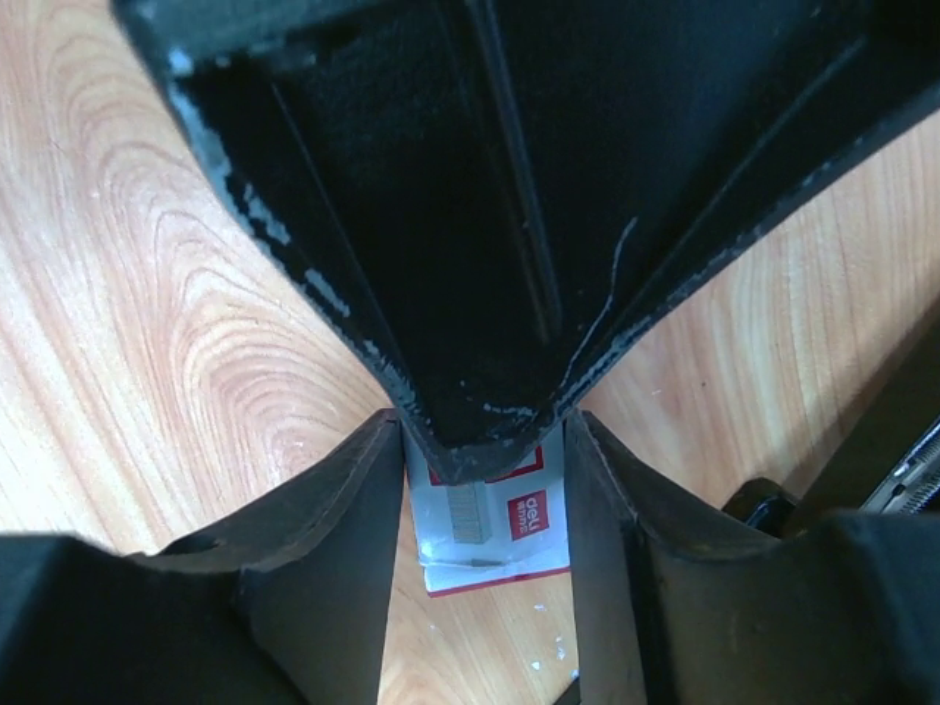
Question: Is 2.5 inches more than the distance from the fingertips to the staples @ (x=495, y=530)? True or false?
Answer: true

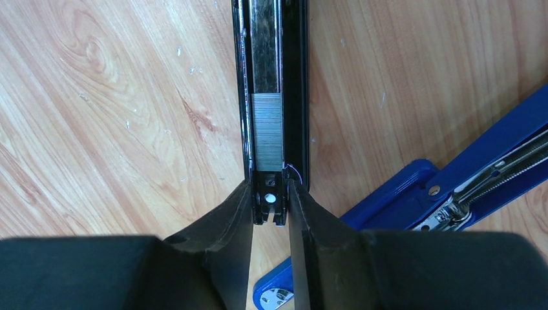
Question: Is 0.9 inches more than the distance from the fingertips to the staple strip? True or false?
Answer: false

